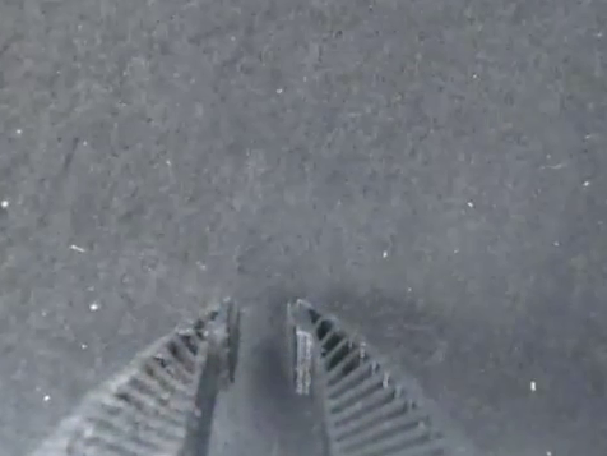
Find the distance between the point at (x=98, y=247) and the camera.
I'd estimate 5.5in.

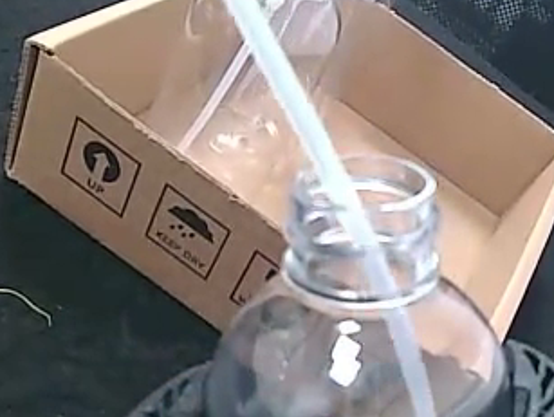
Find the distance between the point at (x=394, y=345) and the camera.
I'd estimate 3.8in.

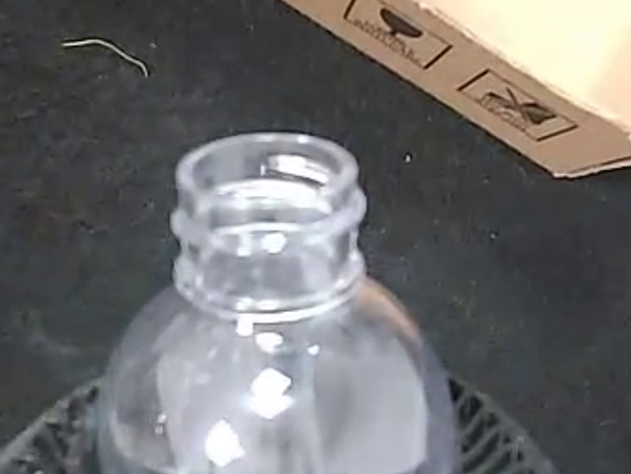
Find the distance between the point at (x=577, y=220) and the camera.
I'd estimate 9.0in.

